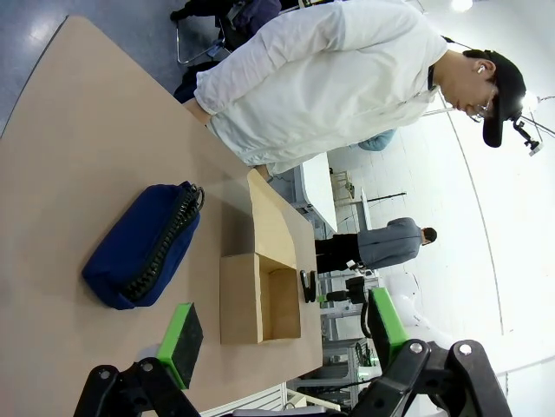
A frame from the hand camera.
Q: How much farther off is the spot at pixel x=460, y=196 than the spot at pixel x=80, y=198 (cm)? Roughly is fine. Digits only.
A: 371
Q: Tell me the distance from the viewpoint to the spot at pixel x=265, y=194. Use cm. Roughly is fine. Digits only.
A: 77
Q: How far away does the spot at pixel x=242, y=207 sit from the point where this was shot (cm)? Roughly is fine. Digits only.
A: 78
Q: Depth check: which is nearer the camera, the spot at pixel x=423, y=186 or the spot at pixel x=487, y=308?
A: spot at pixel x=487, y=308
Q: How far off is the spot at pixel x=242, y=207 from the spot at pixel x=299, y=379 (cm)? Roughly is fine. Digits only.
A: 242
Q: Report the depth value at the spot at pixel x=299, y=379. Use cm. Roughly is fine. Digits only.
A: 262
